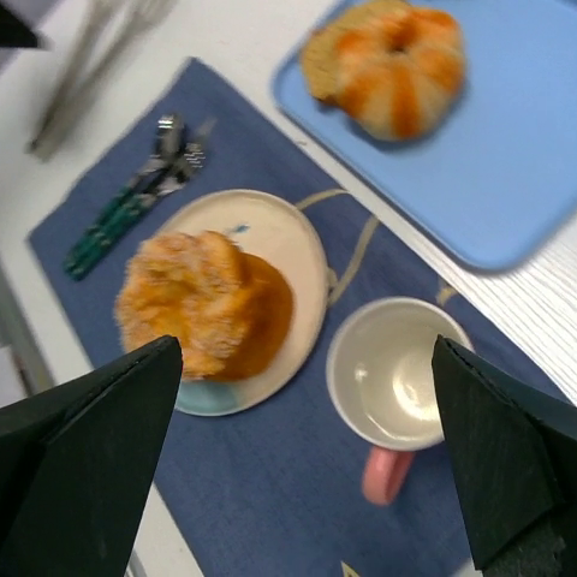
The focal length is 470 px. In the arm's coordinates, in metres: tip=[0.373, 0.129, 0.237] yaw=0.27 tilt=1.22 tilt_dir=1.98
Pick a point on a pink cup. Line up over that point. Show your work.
Pink cup: at (380, 354)
Going straight down, the gripper lands at: (407, 396)
Error right in the image ≈ -0.012 m
Error up in the image ≈ 0.024 m
Image right, in the arm's axes = (cos(yaw), sin(yaw)) = (cos(0.27), sin(0.27)) = (0.964, 0.267)
Image up, in the arm's axes = (-sin(yaw), cos(yaw)) = (-0.267, 0.964)
Move = error right * image right + error up * image up = -0.012 * (0.964, 0.267) + 0.024 * (-0.267, 0.964) = (-0.018, 0.020) m
Target = tip + move = (0.373, 0.129) + (-0.018, 0.020) = (0.355, 0.149) m
Length of the move = sqrt((-0.018)^2 + 0.020^2) = 0.027 m
Lined up to begin with (within 0.02 m)? 0.027 >= 0.02, so no
